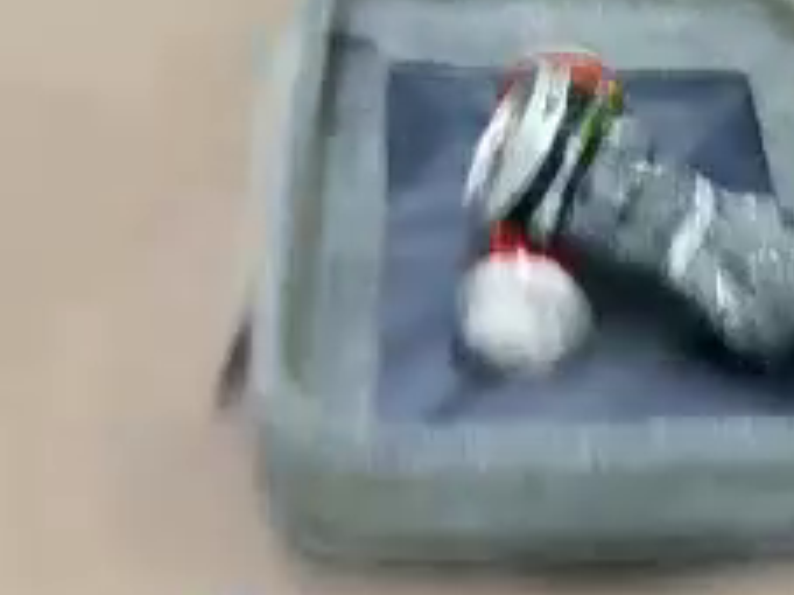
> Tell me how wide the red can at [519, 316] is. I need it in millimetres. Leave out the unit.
44
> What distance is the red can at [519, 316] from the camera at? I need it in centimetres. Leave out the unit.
42.3
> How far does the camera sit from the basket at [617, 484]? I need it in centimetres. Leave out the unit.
35.1
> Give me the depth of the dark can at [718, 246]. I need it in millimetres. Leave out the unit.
439
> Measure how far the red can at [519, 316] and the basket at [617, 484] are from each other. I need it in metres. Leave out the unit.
0.089
